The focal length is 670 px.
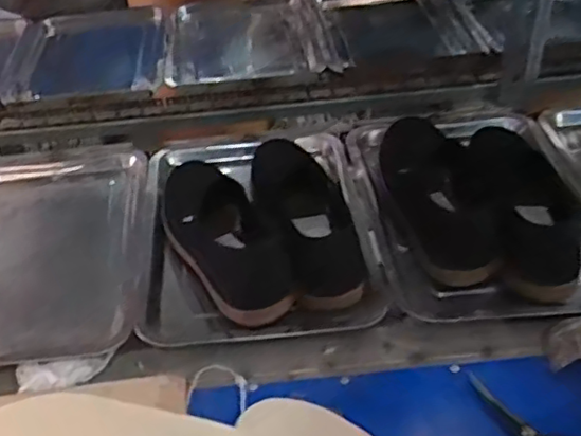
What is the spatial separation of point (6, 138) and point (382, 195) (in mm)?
636

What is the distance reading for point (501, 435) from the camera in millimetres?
649

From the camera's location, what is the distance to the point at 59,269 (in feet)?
2.675

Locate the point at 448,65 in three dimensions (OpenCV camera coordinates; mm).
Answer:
(284, -277, 1222)

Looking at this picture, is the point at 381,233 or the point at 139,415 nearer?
the point at 139,415

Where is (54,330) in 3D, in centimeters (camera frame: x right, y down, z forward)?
(-25.8, 12.3, 72.8)

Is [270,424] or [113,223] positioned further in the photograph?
[113,223]

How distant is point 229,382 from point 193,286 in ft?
0.414

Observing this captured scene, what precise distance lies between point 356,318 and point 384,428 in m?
0.122

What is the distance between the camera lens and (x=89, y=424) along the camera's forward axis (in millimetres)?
580

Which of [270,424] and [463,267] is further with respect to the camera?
[463,267]

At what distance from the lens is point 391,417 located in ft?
2.214

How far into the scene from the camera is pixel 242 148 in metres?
0.953

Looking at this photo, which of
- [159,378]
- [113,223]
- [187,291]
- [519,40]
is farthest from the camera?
[519,40]

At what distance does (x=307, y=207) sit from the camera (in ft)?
2.802

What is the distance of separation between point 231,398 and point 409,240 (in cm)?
27.8

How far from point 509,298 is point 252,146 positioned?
403 millimetres

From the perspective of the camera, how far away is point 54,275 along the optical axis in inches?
31.79

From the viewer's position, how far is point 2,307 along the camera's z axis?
0.776m

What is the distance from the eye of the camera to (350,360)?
0.706 m

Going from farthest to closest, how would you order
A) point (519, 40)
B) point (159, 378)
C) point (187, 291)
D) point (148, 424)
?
point (519, 40)
point (187, 291)
point (159, 378)
point (148, 424)

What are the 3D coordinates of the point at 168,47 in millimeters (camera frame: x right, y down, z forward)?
(-230, -323, 1252)

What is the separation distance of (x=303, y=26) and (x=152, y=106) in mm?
426
